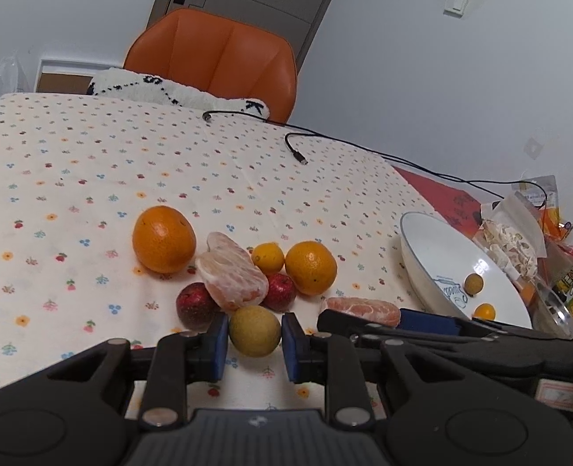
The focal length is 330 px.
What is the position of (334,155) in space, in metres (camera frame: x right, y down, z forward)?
(0.083, -0.133, 0.553)

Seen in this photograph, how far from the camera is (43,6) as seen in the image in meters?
0.903

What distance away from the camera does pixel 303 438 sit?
53 millimetres

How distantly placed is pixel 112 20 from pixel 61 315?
159.4 cm

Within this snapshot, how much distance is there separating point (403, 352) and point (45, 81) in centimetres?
166.7

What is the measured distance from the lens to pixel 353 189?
452 mm

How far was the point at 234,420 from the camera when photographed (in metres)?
0.057

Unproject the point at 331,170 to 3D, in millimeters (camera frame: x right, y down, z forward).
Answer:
(68, -94, 487)

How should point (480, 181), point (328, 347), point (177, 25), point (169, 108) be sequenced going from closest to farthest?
point (328, 347), point (169, 108), point (177, 25), point (480, 181)

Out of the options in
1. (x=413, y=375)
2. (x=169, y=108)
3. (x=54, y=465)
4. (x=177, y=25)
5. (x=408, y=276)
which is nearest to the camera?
(x=54, y=465)

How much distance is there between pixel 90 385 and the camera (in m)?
0.061

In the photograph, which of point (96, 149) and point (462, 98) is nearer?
point (96, 149)

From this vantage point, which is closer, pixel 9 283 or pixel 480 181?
pixel 9 283

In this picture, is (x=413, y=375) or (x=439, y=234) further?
(x=439, y=234)

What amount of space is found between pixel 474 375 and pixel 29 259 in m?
0.223

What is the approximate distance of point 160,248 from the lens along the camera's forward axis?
179 mm

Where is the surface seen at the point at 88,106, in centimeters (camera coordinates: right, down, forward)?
(-25.3, -16.7, 34.7)

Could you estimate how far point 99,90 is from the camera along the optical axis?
64.4 centimetres

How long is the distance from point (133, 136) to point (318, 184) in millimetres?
232

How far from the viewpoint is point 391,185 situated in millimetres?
564

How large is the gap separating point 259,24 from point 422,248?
1590 mm

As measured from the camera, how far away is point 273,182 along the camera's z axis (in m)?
0.366

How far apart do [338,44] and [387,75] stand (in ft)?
1.324
